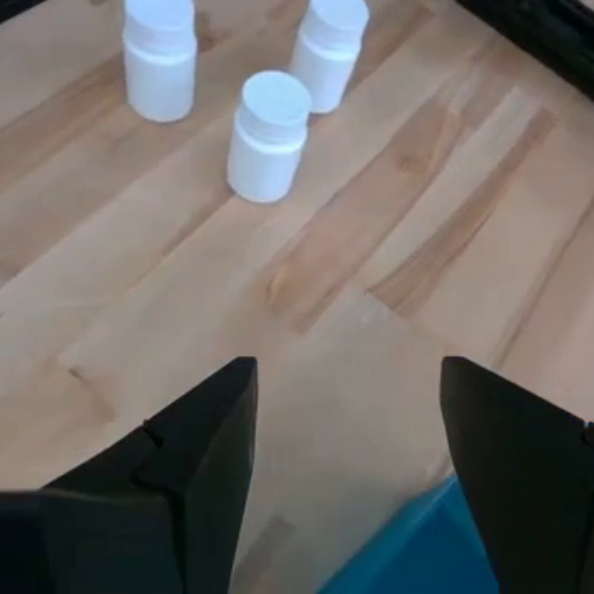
1. To fix the centring error on the bottle located at [154, 48], should the camera be rotated right or left?
left
2. Is the x-value of the round white cap located at [274, 96] larger than that of the bottle located at [154, 48] in the image?
yes
